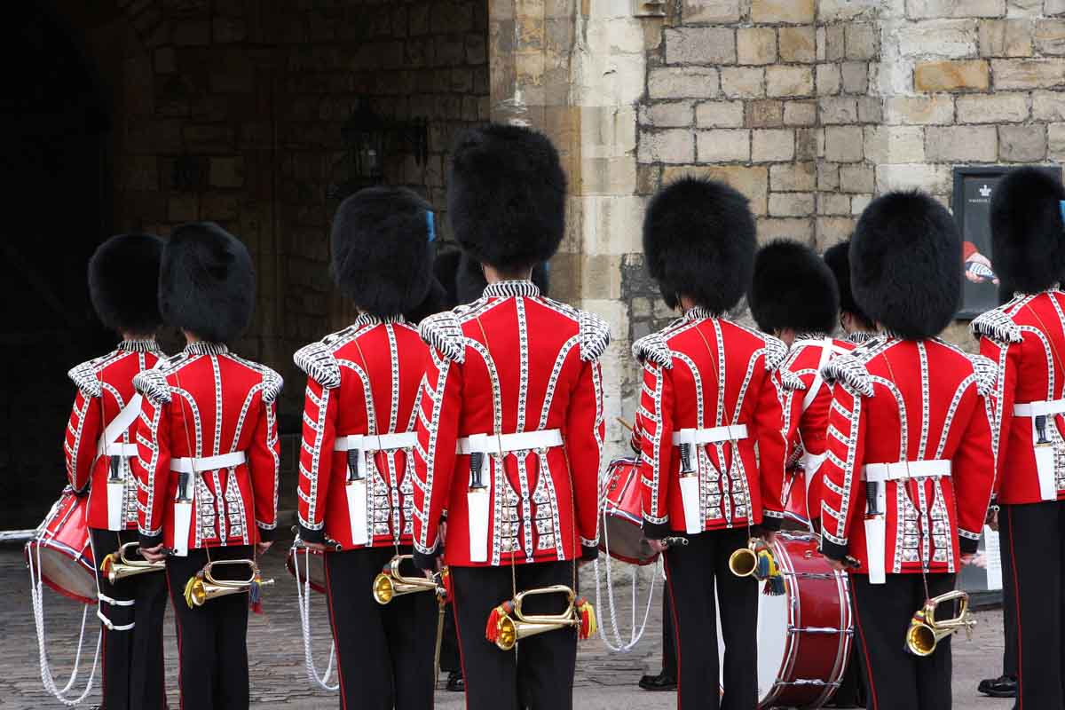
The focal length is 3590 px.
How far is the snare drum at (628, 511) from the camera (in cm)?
1126.6
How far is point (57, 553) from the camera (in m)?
11.328
